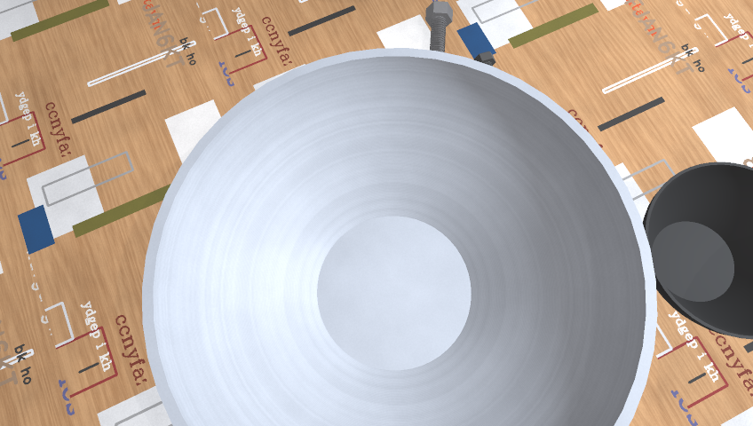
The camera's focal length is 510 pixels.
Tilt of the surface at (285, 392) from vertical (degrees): 49 degrees
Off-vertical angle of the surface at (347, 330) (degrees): 90 degrees
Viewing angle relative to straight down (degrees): 17 degrees
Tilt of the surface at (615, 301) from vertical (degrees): 31 degrees
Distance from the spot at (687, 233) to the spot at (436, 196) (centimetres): 15 cm
